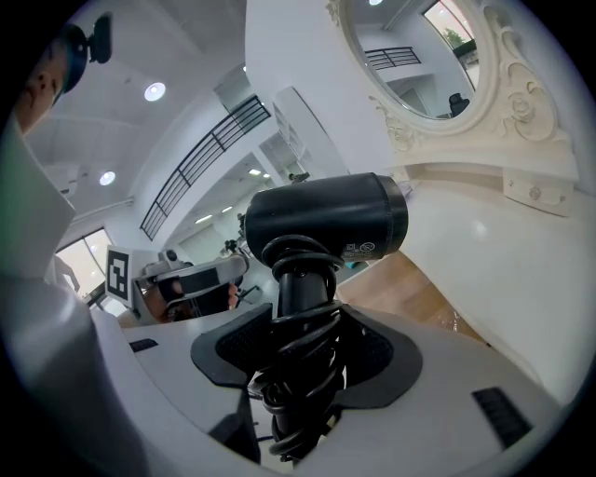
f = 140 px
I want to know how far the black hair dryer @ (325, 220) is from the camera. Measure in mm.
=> Roughly 99 mm.
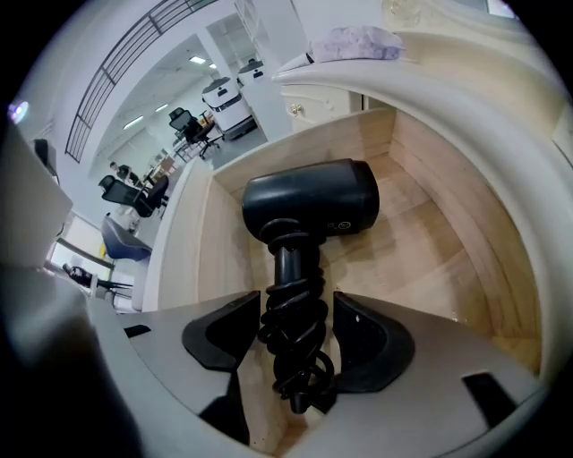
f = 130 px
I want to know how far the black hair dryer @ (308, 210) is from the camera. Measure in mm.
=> Roughly 105 mm.
